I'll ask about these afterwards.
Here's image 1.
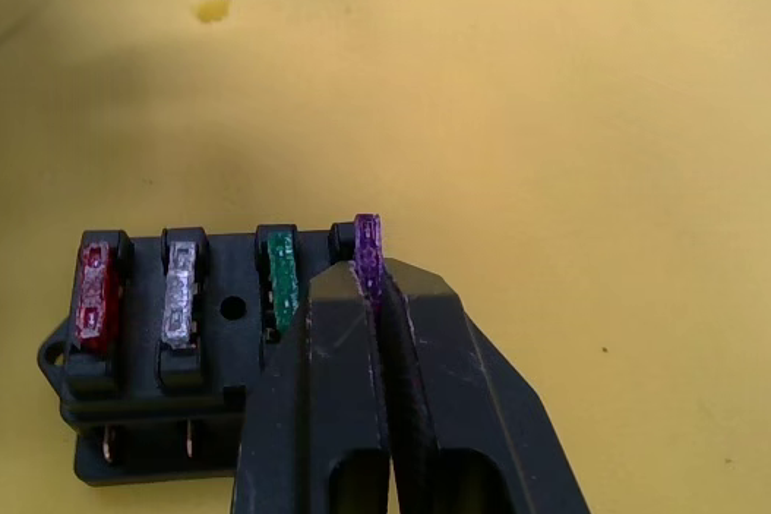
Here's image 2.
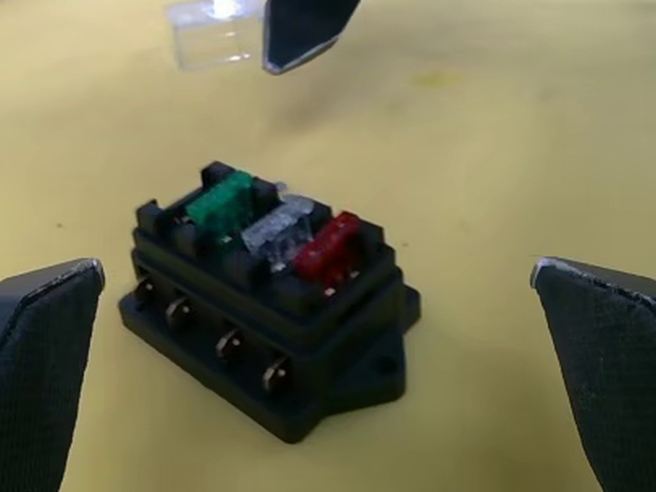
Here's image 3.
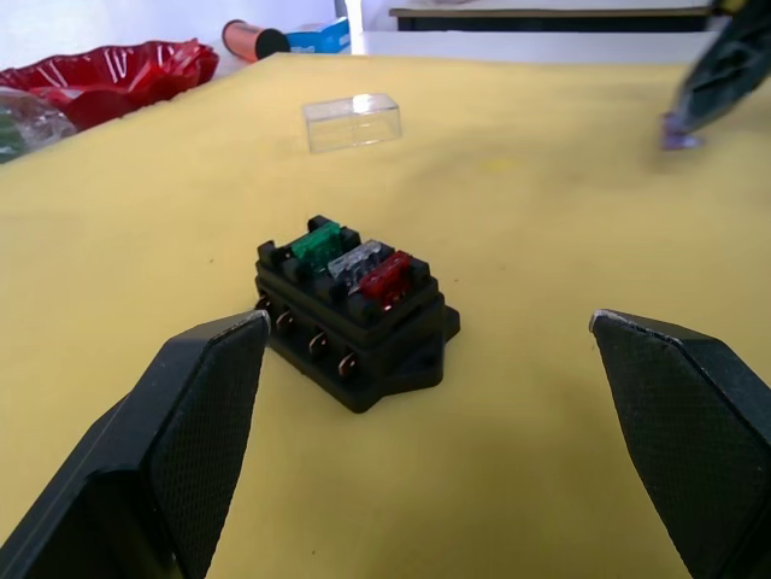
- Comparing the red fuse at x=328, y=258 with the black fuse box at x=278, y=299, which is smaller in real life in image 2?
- The red fuse.
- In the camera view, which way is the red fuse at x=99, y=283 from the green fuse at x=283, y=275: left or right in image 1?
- Left.
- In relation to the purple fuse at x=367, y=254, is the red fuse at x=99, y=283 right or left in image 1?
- Left.
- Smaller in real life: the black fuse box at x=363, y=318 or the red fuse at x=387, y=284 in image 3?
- The red fuse.
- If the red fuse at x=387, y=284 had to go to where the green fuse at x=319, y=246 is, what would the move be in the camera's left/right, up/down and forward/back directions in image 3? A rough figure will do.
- 23 millimetres to the left, 13 millimetres up, 18 millimetres forward.
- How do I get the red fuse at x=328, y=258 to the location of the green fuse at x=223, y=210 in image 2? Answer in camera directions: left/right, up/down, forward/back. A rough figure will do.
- 23 millimetres to the left, 11 millimetres up, 17 millimetres forward.
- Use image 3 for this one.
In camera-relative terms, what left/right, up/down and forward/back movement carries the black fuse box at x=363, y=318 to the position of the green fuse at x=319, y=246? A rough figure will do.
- 16 millimetres to the left, 23 millimetres up, 23 millimetres forward.
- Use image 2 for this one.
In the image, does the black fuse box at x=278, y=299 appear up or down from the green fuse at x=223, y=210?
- Down.
